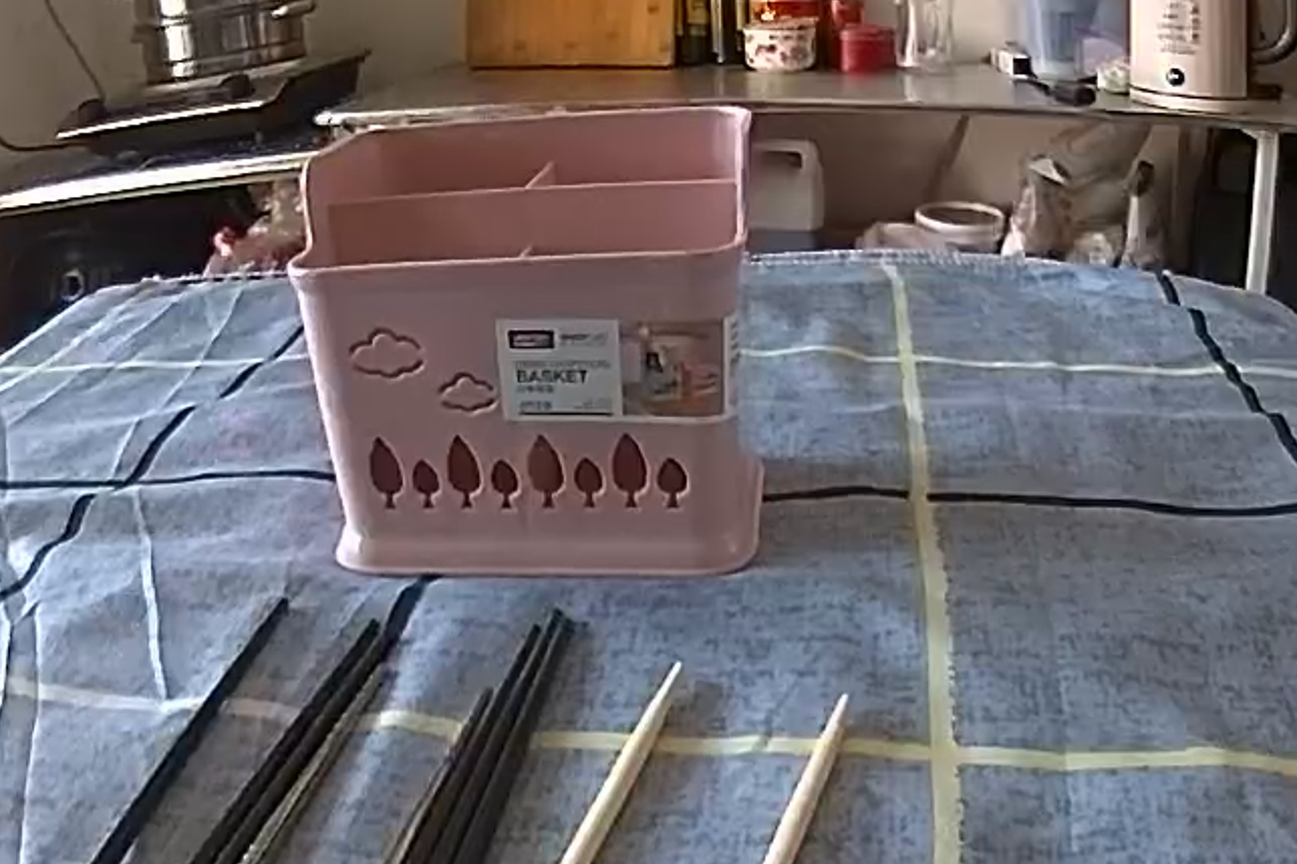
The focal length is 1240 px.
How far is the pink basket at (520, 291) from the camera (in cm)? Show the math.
Physical size ≈ 14.1 cm
Opposite edges: (310, 355), (736, 338)
Size in the image = √((736 − 310)² + (355 − 338)²) = 426 px
Depth = focal length × physical size ÷ size in the image = 1240 × 14.1 ÷ 426 = 41.0 cm
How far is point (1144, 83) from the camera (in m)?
1.225
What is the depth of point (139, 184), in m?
1.396
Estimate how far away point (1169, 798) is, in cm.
29.2
